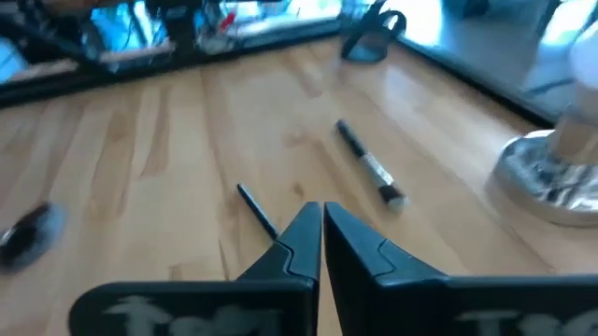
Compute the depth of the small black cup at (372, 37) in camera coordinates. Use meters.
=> 0.494 m
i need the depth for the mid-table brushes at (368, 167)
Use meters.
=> 0.308 m
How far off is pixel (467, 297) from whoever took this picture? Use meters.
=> 0.034 m
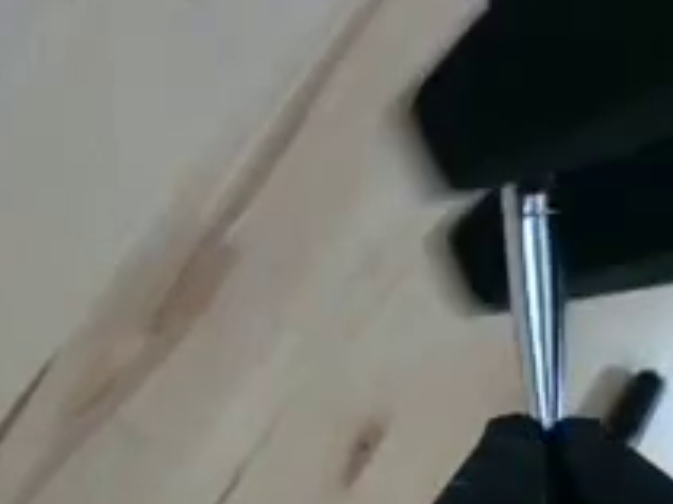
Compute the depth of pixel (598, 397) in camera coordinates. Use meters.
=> 0.337 m
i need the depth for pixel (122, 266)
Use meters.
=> 0.256 m
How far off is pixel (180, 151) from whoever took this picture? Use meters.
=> 0.265 m
